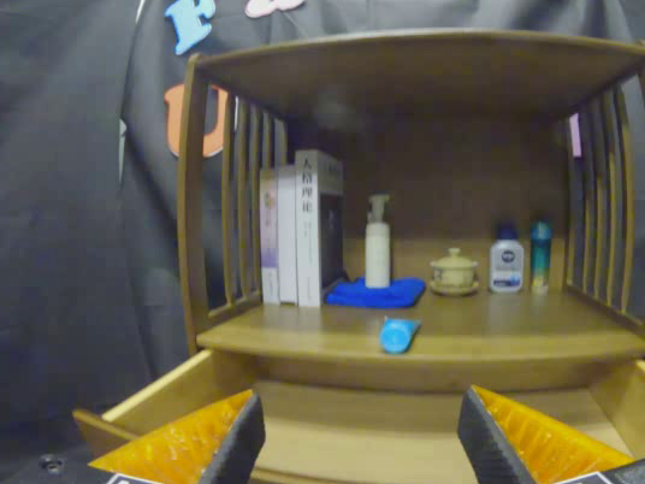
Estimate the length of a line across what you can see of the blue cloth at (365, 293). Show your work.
Real size ≈ 14.7 cm
Endpoints: (327, 293), (421, 293)
Apparent size = 421 - 327 = 94 px
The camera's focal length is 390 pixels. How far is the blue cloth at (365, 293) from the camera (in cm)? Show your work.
Distance from the camera = focal length * real size / apparent size = 390 * 14.7 / 94 = 61.0 cm
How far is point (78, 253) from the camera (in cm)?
92.0
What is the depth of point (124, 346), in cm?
105.0
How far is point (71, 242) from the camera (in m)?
0.90
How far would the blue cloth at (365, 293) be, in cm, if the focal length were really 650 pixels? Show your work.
Distance from the camera = focal length * real size / apparent size = 650 * 14.7 / 94 = 101.6 cm
